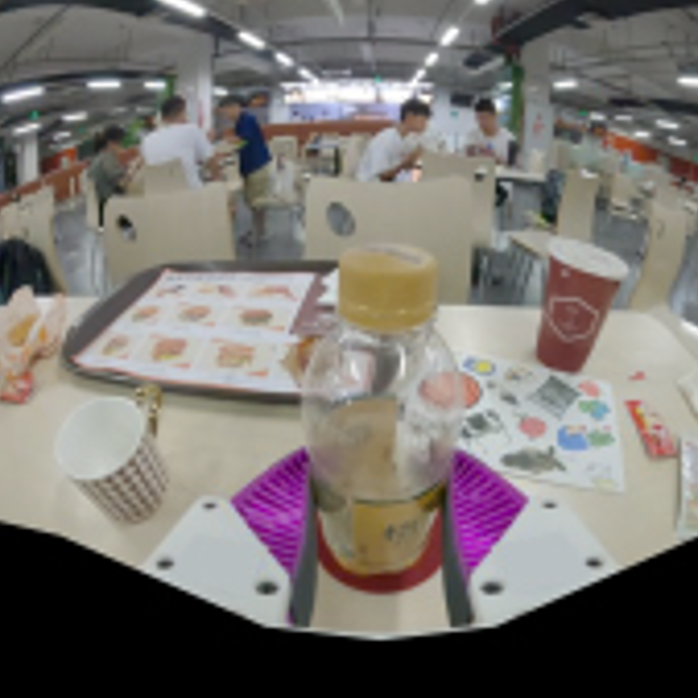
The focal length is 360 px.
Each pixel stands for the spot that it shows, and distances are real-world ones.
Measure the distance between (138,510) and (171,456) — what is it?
0.065m

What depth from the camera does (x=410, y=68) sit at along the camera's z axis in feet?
19.626

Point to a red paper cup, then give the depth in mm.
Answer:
(580, 303), 287 mm

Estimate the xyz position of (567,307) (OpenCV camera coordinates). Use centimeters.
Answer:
(20.8, -3.6, 29.8)

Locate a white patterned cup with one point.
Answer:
[113, 460]

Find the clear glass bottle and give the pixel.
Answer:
(377, 439)

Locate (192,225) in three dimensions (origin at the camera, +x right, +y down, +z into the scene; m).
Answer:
(-0.341, -0.254, 0.687)

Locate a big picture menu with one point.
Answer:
(200, 328)

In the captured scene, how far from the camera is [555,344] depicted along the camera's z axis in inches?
12.92

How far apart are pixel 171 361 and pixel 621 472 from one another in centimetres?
44.2

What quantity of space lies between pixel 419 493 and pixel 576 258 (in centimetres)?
29.3

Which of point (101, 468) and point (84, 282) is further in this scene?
point (84, 282)

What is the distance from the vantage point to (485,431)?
279 millimetres

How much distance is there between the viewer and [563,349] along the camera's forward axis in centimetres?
32.2

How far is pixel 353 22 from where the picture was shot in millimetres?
4521

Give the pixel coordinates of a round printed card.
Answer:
[538,419]

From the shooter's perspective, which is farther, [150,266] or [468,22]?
[468,22]

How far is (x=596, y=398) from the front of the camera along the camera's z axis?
0.297 meters

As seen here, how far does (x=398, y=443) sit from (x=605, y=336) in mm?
437

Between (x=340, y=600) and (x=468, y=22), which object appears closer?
(x=340, y=600)

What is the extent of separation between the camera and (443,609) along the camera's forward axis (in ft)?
0.535

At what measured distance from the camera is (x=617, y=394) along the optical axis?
11.73 inches
